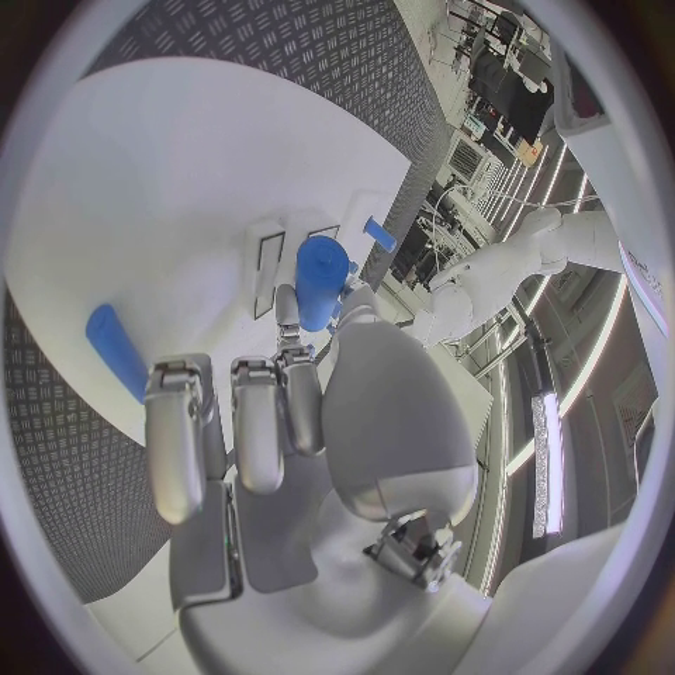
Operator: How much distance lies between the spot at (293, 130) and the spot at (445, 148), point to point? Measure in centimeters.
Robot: 54.6 centimeters
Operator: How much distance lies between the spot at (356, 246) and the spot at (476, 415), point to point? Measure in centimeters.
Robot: 137.1 centimeters
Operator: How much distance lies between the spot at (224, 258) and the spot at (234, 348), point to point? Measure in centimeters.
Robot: 7.7 centimeters
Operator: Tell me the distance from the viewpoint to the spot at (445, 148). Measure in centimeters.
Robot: 36.3 centimeters
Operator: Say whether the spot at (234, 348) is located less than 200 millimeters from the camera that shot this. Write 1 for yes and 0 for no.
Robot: 1
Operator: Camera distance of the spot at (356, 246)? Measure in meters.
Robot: 0.253 meters
